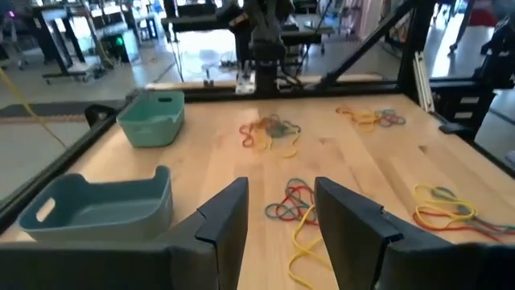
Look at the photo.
Guess how far the teal basket at (146, 128) is from the lens. Use millimetres.
476
Before grasping the blue basket at (121, 210), what lateral and vertical alignment move is needed, in millimetres?
203 left, 149 down
lateral offset of the teal basket at (146, 128) from the gripper fingers, in millimetres?
219 left
What advance is still needed to bring the fingertips level with the blue basket at (121, 210), in millimetres?
211
